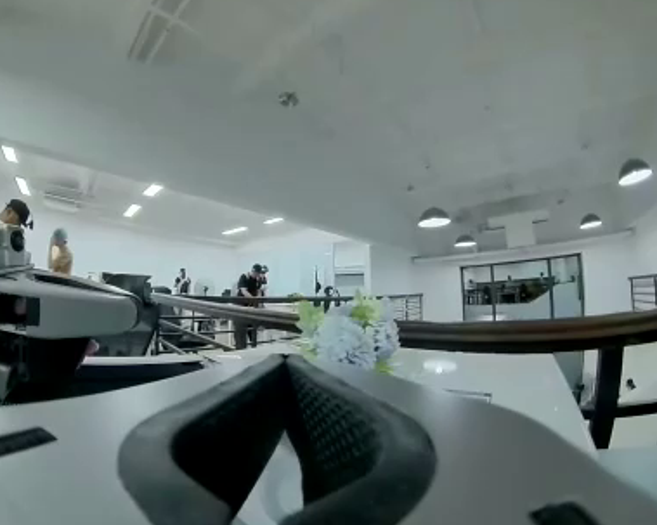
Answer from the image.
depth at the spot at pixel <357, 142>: 402 cm
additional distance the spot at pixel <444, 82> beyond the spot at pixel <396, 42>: 55 cm
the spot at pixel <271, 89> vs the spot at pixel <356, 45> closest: the spot at pixel <356, 45>
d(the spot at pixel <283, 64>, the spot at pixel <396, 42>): 129 cm
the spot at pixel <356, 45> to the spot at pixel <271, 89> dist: 117 cm
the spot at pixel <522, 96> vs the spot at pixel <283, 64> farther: the spot at pixel <522, 96>
